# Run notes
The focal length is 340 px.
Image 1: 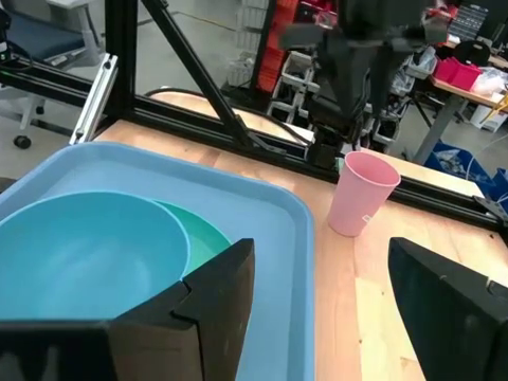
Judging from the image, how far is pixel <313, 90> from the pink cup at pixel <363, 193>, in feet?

5.9 ft

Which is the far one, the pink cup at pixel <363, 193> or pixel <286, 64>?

pixel <286, 64>

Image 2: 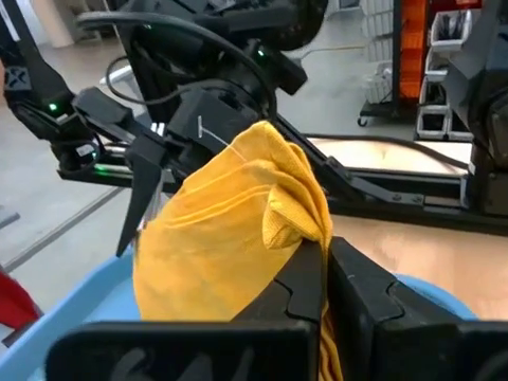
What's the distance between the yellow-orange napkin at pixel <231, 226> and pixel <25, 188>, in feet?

9.9 ft

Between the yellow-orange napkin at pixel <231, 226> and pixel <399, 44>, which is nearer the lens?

the yellow-orange napkin at pixel <231, 226>

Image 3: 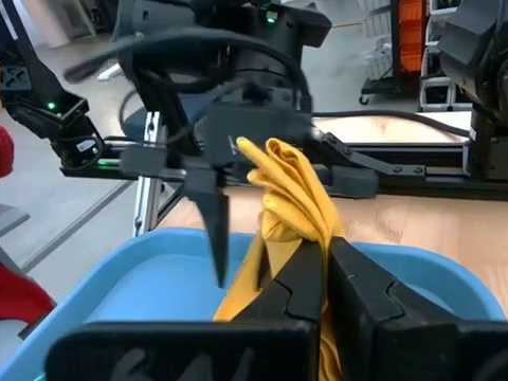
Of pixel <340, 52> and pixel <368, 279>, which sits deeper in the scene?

pixel <340, 52>

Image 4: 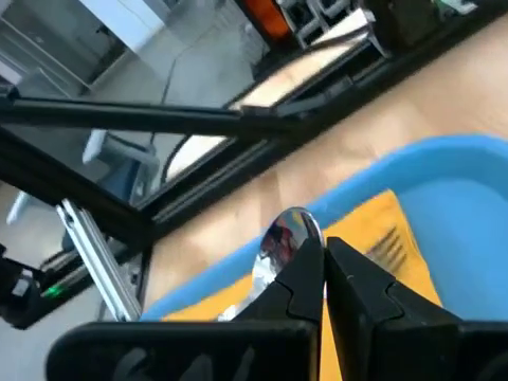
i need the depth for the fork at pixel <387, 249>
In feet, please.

0.6 ft

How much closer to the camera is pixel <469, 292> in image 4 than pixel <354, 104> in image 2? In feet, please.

8.5 ft

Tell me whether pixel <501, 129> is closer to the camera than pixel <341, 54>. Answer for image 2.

yes

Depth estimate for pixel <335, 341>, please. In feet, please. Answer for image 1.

1.2 ft

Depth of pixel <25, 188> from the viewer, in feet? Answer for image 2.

8.7 ft

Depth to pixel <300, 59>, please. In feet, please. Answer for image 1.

6.8 ft

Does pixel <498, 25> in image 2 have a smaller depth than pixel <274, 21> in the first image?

yes

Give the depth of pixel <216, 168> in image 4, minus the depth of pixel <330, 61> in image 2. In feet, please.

-11.9 ft

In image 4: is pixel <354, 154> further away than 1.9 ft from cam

no

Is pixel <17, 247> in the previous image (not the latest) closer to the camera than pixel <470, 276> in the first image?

no

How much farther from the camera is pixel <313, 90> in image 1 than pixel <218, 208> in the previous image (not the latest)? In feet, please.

6.1 ft

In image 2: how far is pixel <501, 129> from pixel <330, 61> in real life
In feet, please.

13.6 ft

